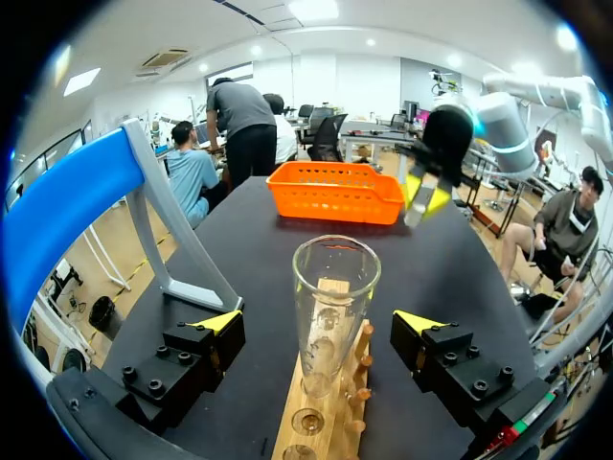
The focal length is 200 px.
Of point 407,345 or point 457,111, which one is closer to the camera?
point 407,345

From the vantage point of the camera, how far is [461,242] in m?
0.37

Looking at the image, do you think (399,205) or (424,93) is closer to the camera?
(399,205)

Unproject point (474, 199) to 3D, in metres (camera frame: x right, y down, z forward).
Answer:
(2.007, -0.506, 1.976)

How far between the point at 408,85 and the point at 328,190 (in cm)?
538.4

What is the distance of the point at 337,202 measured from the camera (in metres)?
0.40

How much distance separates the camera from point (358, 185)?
0.51 meters

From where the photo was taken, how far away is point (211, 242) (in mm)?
388

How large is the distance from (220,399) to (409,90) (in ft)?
18.86

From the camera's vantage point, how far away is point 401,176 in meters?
1.73

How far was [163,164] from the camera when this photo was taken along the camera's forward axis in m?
2.05

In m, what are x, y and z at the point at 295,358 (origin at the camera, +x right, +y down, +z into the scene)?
(-0.025, 0.142, 0.212)

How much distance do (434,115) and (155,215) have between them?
307.0 cm

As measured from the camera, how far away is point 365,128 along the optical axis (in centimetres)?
178.5

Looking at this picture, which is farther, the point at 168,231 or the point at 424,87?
the point at 424,87

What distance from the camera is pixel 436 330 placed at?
0.07 meters

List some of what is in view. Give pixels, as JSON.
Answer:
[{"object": "clear glass test tube", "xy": [334, 307]}]

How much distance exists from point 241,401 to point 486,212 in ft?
10.23
